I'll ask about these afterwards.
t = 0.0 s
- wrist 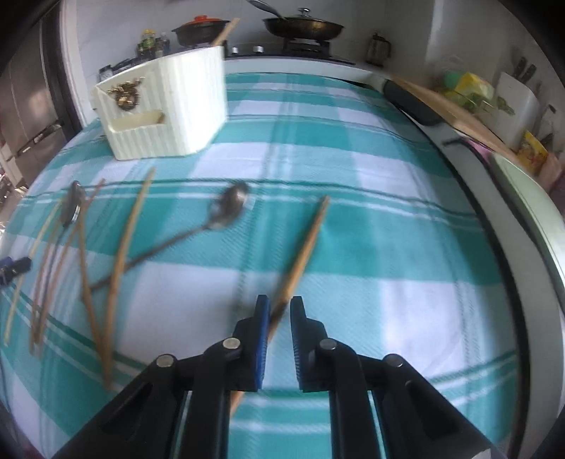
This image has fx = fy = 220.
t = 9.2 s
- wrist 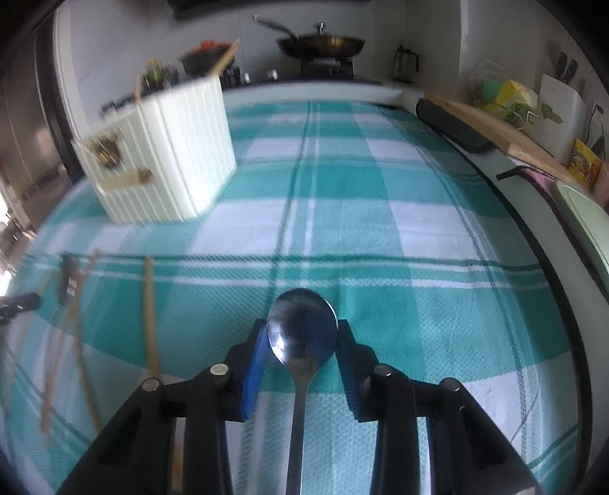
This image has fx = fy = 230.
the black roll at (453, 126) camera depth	279 millimetres
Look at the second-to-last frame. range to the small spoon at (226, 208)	165 millimetres
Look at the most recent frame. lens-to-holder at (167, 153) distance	155 millimetres
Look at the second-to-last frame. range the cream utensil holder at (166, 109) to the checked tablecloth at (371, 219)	233 millimetres
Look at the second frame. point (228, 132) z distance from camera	234 millimetres
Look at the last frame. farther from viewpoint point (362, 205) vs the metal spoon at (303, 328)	point (362, 205)
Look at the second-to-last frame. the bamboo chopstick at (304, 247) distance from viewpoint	157 millimetres
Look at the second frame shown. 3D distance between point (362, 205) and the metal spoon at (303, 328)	146 millimetres
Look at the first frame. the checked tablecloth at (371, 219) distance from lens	176 millimetres
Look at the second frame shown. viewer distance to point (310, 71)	599 millimetres
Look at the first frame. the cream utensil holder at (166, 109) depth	175 millimetres
